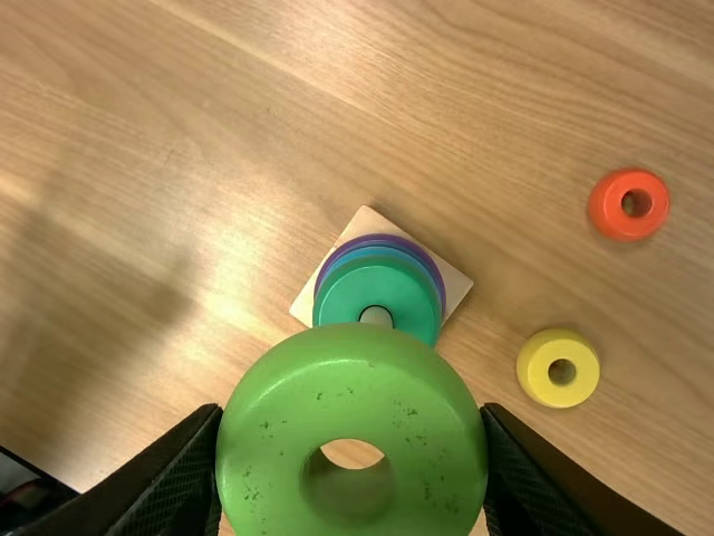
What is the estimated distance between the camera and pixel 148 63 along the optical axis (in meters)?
0.291

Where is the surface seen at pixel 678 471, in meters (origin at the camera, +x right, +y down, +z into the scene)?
(0.215, 0.132, 0.280)

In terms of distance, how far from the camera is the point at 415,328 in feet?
0.622

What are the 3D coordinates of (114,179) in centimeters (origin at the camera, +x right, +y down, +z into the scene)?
(-16.4, -6.3, 30.0)

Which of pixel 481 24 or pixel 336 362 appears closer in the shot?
pixel 336 362

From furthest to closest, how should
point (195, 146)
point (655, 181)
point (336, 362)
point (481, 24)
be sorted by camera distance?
point (195, 146) > point (481, 24) > point (655, 181) > point (336, 362)

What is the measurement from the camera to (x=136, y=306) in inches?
12.04

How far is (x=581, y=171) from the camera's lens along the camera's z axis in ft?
0.889

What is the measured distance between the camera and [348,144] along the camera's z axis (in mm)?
283

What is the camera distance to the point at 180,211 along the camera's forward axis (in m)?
0.297

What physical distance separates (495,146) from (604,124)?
67 millimetres

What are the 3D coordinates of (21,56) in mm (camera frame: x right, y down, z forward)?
(-229, -149, 299)

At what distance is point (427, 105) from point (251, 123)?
11.6cm

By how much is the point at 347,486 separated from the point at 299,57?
26.7cm

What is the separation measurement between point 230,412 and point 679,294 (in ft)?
0.983

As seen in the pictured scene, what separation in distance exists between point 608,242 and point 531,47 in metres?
0.132

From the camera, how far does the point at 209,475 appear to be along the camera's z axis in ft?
0.275

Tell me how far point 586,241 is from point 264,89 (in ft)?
0.756

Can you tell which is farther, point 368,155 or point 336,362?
point 368,155

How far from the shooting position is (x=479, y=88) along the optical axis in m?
0.273

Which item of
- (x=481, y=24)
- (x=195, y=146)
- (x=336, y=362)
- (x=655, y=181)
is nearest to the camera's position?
(x=336, y=362)

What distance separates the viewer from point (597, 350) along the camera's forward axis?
27.9cm
